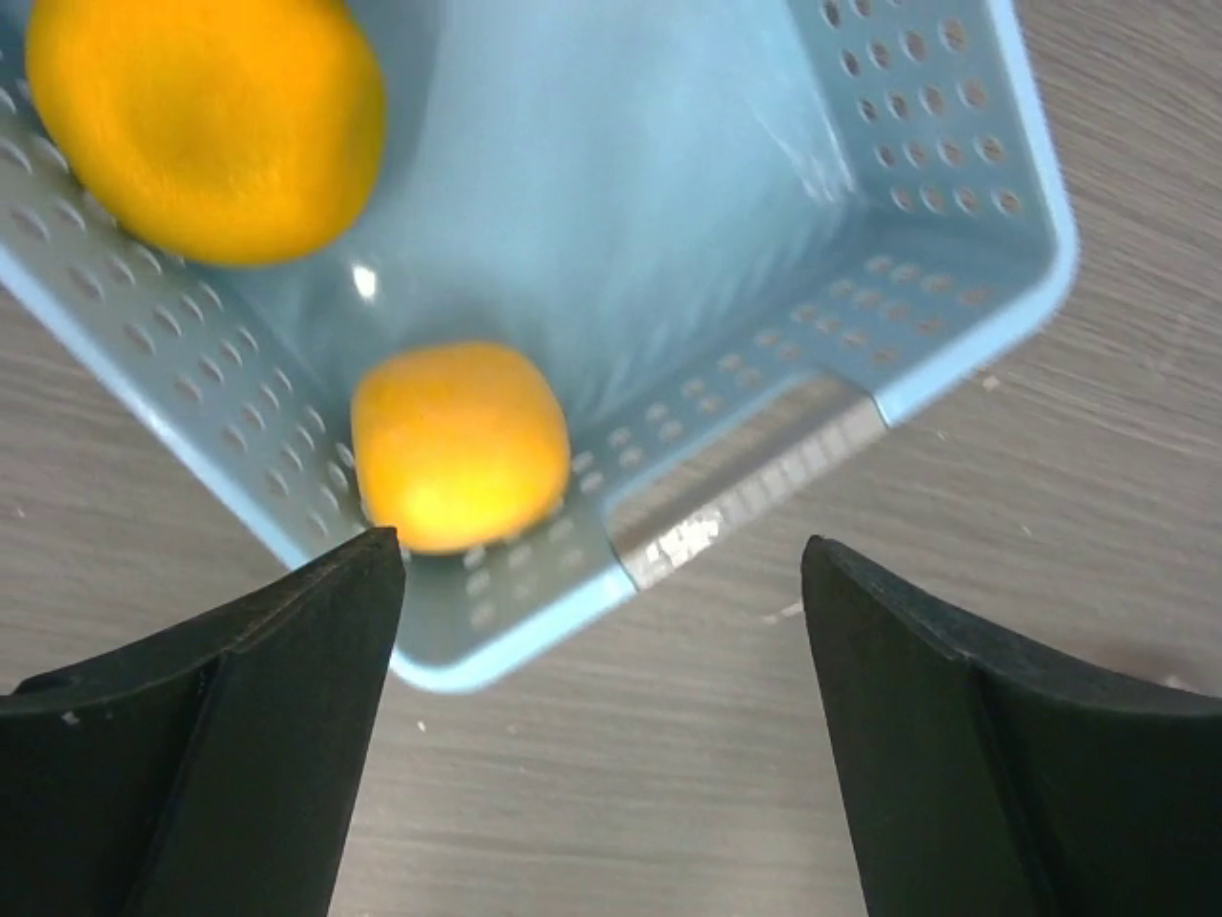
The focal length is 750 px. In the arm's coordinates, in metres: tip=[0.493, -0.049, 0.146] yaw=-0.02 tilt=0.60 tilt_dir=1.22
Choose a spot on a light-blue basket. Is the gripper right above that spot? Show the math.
Light-blue basket: at (757, 220)
Where the gripper would land: (554, 456)
Gap right in the image ≈ 0.078 m
Gap up in the image ≈ 0.062 m
Image right, in the arm's axes = (cos(yaw), sin(yaw)) = (cos(-0.02), sin(-0.02)) = (1.000, -0.020)
Image up, in the arm's axes = (-sin(yaw), cos(yaw)) = (0.020, 1.000)
Move = gap right · image right + gap up · image up = 0.078 · (1.000, -0.020) + 0.062 · (0.020, 1.000) = (0.079, 0.060) m
Target = tip + move = (0.493, -0.049) + (0.079, 0.060) = (0.572, 0.011) m
Length of the move = √(0.079² + 0.060²) = 0.099 m
Lined up (within 0.02 m)? 0.099 ≥ 0.02, so no
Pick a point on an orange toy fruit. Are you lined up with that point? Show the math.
Orange toy fruit: at (222, 123)
Where the gripper would land: (554, 456)
Gap right in the image ≈ -0.072 m
Gap up in the image ≈ 0.081 m
Image right, in the arm's axes = (cos(yaw), sin(yaw)) = (cos(-0.02), sin(-0.02)) = (1.000, -0.020)
Image up, in the arm's axes = (-sin(yaw), cos(yaw)) = (0.020, 1.000)
Move = gap right · image right + gap up · image up = -0.072 · (1.000, -0.020) + 0.081 · (0.020, 1.000) = (-0.070, 0.082) m
Target = tip + move = (0.493, -0.049) + (-0.070, 0.082) = (0.423, 0.033) m
Length of the move = √((-0.070)² + 0.082²) = 0.108 m
Lined up (within 0.02 m)? 0.108 ≥ 0.02, so no
